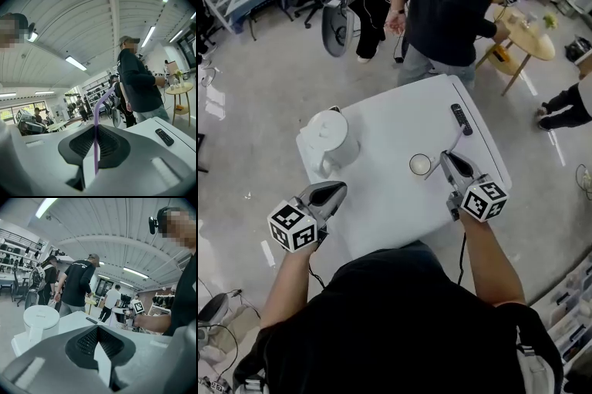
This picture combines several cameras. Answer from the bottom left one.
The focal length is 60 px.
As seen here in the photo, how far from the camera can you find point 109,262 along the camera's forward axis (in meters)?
3.07

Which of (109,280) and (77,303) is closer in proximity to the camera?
(77,303)

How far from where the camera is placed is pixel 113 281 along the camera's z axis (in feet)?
15.16

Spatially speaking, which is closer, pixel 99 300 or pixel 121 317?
pixel 121 317

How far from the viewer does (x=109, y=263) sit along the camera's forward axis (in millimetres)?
3230

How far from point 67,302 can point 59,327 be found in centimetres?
47.3

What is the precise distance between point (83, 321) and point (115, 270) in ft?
13.39

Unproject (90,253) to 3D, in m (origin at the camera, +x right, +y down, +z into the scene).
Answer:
(-0.385, -2.359, 2.757)

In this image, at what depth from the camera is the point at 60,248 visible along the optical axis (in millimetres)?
2516

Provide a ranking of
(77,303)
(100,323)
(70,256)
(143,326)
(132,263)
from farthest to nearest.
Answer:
(70,256), (132,263), (77,303), (100,323), (143,326)

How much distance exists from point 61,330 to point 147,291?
5243mm

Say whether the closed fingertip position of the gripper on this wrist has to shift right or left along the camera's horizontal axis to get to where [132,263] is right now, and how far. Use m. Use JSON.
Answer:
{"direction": "right", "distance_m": 1.594}

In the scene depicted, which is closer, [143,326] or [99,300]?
[143,326]

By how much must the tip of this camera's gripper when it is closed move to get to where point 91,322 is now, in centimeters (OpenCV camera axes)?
(-8.3, 25.3, 51.8)

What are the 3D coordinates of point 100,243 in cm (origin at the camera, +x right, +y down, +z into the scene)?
(10.3, -205.6, 181.8)

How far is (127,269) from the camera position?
2.33 meters

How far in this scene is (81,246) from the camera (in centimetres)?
222.2

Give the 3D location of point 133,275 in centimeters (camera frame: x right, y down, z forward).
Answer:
(226.7, -134.1, 326.4)

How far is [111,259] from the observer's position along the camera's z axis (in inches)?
104.85

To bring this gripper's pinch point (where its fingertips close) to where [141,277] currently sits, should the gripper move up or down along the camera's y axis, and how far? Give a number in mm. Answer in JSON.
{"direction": "up", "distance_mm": 1203}

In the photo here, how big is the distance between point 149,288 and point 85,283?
16.031 feet

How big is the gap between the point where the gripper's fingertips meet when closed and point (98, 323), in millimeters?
603

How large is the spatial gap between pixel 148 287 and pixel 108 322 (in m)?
4.16

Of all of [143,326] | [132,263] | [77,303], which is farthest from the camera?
[132,263]

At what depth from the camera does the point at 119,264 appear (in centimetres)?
289.8

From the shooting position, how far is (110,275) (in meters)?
4.75

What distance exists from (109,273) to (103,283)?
105.0 cm
